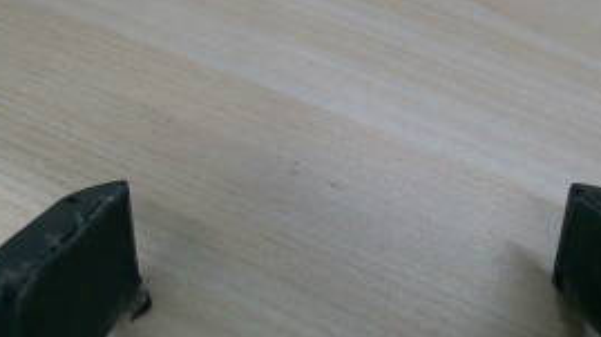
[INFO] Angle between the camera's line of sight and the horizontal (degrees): 61
